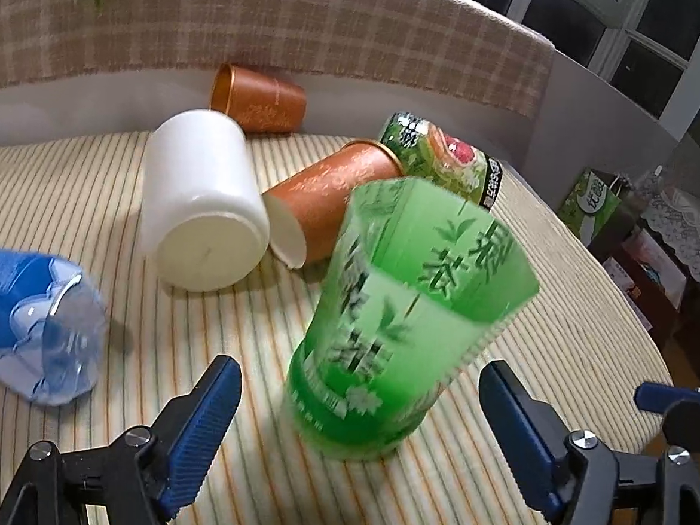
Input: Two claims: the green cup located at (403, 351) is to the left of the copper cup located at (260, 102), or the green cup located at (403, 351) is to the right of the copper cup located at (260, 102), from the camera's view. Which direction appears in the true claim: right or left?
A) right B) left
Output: A) right
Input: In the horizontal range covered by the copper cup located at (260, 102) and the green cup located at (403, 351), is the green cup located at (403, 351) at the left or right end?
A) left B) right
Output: B) right
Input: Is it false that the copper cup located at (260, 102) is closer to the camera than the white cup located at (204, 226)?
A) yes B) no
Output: A) yes
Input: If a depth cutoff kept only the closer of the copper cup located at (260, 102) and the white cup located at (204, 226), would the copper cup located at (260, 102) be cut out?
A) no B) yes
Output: B) yes
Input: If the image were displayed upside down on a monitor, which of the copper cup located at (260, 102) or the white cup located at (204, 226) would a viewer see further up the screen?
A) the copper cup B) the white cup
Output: B) the white cup
